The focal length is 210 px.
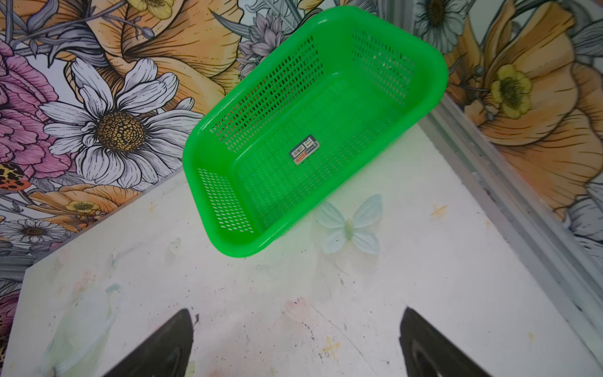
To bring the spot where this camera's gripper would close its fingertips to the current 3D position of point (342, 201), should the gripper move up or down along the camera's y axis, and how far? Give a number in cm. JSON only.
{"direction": "up", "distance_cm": 4.7}

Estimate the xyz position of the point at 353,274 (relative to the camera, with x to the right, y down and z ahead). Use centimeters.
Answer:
(8.4, 10.1, 30.5)

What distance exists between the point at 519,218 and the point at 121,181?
0.77 m

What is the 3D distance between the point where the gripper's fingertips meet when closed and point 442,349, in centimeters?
5.6

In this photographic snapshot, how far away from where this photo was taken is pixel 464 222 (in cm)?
27.5

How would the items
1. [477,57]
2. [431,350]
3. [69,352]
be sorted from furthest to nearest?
[69,352] → [477,57] → [431,350]

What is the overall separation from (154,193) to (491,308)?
664mm

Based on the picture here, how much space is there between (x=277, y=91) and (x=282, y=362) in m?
0.42

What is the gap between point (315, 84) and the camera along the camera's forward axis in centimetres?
42.5

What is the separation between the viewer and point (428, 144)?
1.055 feet

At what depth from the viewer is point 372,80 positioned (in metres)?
0.37

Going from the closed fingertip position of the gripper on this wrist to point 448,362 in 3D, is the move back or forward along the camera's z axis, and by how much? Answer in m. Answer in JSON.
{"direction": "back", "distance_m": 0.031}

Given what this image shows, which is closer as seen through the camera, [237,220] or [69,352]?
[237,220]

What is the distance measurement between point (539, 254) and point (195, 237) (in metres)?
0.53

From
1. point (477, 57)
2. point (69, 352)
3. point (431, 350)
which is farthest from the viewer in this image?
point (69, 352)

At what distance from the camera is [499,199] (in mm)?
284

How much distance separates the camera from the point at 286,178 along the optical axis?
39.4 cm

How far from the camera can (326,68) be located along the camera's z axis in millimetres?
413

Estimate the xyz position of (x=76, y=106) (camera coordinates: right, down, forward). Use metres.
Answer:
(-0.379, -0.151, 0.364)

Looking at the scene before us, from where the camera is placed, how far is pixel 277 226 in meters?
0.26

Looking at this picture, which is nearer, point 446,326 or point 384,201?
point 446,326

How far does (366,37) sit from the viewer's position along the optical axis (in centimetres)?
32.7

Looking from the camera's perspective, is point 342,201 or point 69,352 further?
point 69,352

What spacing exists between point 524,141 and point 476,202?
99 mm

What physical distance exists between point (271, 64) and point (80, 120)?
36.0cm

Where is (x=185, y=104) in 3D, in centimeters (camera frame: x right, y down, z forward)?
(-22.2, -17.7, 42.1)

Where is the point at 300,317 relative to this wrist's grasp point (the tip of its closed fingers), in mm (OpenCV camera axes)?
(7, 114, 219)
